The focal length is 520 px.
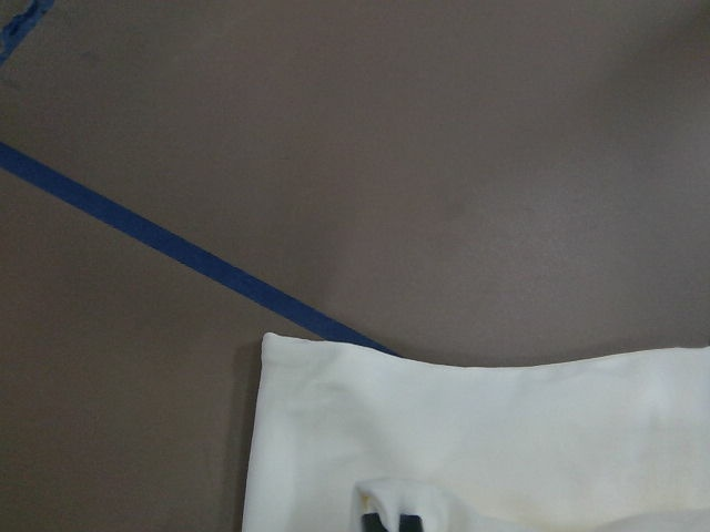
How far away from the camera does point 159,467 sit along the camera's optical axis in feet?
0.69

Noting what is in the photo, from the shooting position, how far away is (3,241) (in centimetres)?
21.4

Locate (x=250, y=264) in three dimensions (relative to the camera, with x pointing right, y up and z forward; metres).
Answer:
(-0.048, 0.002, 0.237)

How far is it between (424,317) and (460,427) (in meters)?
0.05

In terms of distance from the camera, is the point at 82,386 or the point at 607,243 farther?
the point at 607,243

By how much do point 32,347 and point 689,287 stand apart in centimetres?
33.8

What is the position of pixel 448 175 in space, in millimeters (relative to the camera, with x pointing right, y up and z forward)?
(49, 49, 273)

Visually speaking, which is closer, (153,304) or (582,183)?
(153,304)

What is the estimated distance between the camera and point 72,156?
0.23 metres

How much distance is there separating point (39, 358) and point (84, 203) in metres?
0.07

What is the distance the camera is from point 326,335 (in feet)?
0.79

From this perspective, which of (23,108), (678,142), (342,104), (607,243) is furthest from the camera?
(678,142)

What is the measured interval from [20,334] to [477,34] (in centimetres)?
27.5

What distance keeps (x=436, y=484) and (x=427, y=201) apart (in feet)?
0.45

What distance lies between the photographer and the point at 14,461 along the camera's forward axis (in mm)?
199

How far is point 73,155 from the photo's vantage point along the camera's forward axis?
227 mm

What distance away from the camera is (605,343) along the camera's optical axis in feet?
0.91

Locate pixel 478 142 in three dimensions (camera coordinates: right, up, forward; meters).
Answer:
(0.067, 0.069, 0.282)

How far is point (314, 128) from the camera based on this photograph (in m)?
0.26

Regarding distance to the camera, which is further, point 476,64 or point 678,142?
point 678,142

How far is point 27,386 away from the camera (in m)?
0.21

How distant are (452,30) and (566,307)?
0.17m

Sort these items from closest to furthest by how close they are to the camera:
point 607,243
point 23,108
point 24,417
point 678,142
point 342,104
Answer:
point 24,417 < point 23,108 < point 342,104 < point 607,243 < point 678,142
